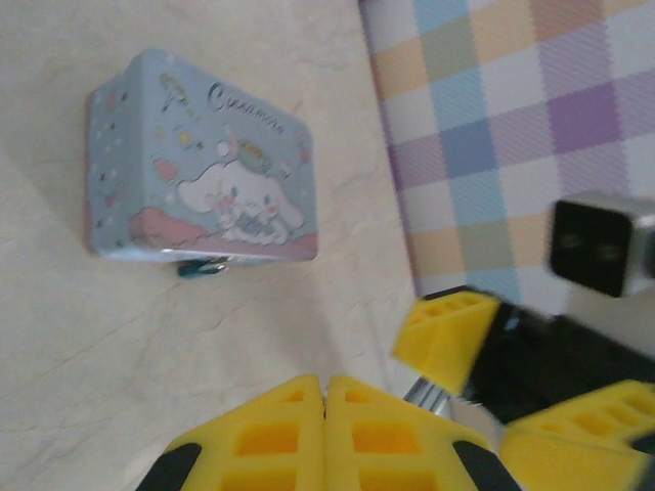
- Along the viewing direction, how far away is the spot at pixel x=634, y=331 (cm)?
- about 18.0 centimetres
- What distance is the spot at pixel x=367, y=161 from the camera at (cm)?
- about 64.7 centimetres
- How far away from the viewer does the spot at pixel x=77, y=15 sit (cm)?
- about 28.7 centimetres
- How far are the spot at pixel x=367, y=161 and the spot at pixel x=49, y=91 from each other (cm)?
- about 46.1 centimetres
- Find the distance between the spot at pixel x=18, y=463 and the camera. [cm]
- about 22.8 centimetres
